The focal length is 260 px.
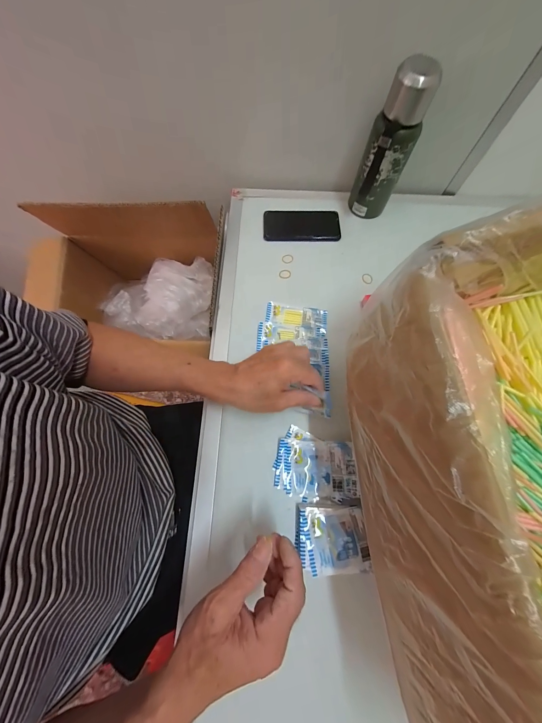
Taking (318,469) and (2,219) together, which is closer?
(318,469)

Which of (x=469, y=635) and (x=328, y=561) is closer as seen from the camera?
(x=469, y=635)

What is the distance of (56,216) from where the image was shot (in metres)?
0.55

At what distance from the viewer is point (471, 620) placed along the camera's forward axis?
0.487 feet

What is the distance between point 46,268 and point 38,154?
322 mm

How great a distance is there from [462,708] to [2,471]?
33.0 cm

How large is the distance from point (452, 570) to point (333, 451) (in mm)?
208

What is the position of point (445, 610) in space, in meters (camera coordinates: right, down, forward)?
(0.111, 0.158, 0.163)

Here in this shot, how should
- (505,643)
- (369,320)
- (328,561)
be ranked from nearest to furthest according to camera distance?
(505,643)
(369,320)
(328,561)

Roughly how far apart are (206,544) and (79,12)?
652 mm

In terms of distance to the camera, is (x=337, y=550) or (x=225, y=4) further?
(x=337, y=550)

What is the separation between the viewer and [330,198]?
54.6cm

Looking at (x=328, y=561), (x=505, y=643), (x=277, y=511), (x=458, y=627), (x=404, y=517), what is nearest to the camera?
(x=505, y=643)

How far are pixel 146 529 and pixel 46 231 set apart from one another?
2.556ft

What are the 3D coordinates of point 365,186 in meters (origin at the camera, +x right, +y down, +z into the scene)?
(0.174, -0.321, 0.471)

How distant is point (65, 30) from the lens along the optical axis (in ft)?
1.06

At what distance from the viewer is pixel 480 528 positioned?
14.8cm

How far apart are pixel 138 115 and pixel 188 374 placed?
44.0cm

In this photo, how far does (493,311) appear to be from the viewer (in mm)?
266

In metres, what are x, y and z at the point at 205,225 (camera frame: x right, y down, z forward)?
(-0.147, -0.306, 0.579)

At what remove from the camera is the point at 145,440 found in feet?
1.22

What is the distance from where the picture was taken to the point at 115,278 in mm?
821

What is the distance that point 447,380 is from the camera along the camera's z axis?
167mm
